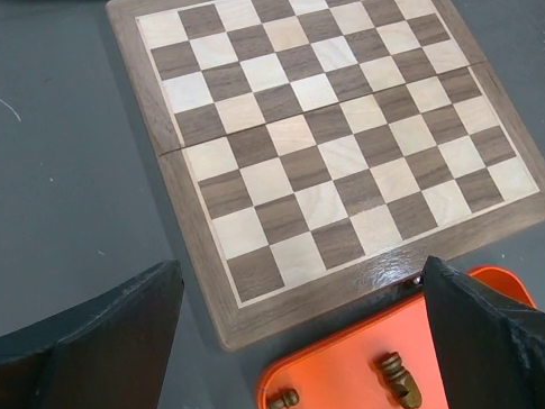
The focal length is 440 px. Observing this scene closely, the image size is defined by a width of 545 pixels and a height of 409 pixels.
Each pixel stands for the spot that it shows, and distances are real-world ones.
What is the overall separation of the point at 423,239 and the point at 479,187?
0.07 m

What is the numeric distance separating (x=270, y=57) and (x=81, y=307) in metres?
0.29

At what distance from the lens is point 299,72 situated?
34.8 cm

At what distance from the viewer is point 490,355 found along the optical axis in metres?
0.09

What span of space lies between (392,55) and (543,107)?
0.511 ft

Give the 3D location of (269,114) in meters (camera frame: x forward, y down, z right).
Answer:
(0.333, -0.068, -0.002)

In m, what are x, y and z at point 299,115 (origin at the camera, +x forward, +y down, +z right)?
(0.336, -0.068, 0.021)

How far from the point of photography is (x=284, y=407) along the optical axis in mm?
281

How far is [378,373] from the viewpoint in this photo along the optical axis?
29.8 centimetres

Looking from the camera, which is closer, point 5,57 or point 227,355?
point 227,355

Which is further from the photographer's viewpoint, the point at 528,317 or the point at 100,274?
the point at 100,274

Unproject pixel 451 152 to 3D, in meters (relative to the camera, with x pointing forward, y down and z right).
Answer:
(0.337, -0.041, 0.140)

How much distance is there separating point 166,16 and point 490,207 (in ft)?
0.96

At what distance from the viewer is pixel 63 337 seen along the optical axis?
0.277ft

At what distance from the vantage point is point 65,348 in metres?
0.08

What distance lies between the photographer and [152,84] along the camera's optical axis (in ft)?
1.09

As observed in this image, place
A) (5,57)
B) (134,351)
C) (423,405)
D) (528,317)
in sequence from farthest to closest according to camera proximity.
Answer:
(5,57), (423,405), (134,351), (528,317)

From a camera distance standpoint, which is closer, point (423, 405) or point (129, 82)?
point (423, 405)

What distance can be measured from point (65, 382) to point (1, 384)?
0.057ft

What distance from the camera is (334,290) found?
29.4cm

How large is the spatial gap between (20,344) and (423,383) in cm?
28.3

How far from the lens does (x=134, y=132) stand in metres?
0.35

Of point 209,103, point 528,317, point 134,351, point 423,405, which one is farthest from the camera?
point 209,103
